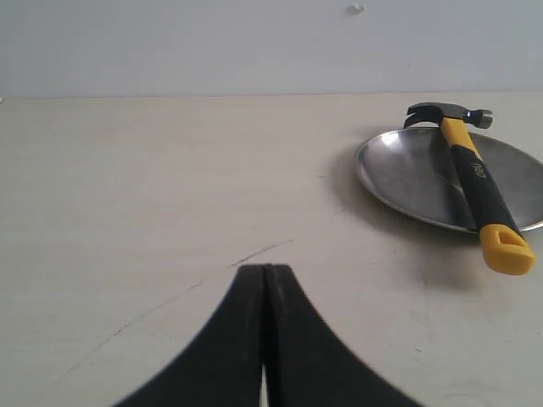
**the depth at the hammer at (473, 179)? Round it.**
42 cm

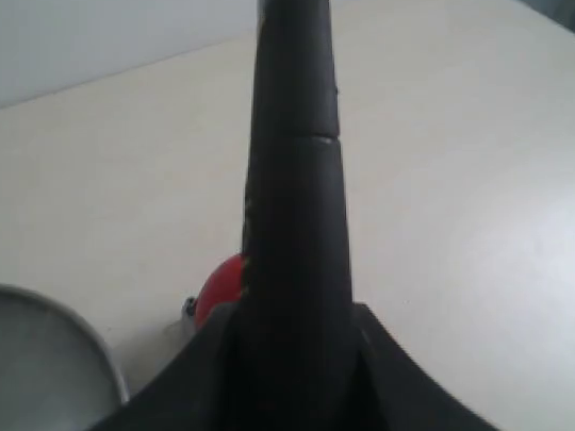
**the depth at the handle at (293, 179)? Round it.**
10 cm

